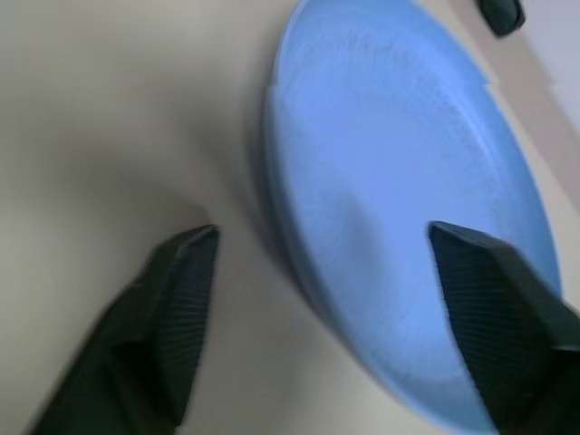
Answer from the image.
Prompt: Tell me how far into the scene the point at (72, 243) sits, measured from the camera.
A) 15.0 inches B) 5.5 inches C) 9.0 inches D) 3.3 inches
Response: D

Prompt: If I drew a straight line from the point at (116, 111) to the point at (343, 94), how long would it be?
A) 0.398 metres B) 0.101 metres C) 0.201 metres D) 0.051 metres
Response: B

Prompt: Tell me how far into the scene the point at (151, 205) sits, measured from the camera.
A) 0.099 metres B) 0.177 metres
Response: A

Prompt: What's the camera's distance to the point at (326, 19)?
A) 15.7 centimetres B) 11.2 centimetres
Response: A

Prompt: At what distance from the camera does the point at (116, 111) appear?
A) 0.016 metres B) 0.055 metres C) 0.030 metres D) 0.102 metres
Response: D

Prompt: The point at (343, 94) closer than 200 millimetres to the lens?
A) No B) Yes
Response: B

